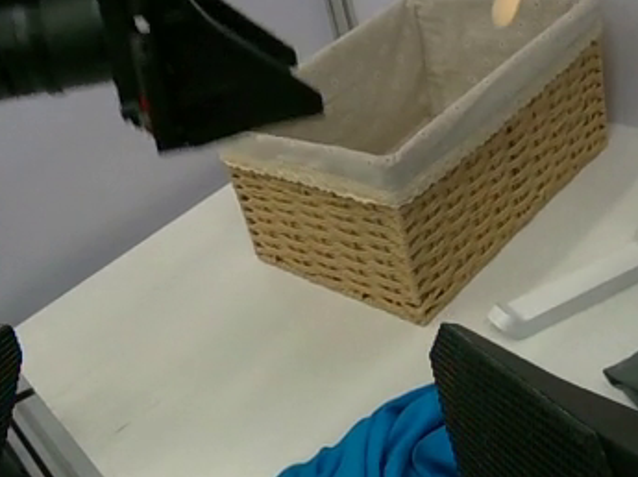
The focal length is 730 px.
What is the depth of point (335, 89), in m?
0.86
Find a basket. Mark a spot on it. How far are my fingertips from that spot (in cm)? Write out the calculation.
Where the fingertips would meet: at (222, 342), depth: about 14.9 cm
Basket: at (459, 121), depth: about 62.9 cm
Ahead = object depth - fingertip depth = 62.9 - 14.9 = 48.0 cm
Right of the fingertips: about 20.1 cm
Down from the fingertips: about -13.0 cm
Straight-line distance = sqrt(ahead^2 + right^2 + down^2) = sqrt(48.0^2 + 20.1^2 + (-13.0)^2) = 53.6 cm
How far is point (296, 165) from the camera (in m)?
0.69
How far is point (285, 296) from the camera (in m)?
0.79
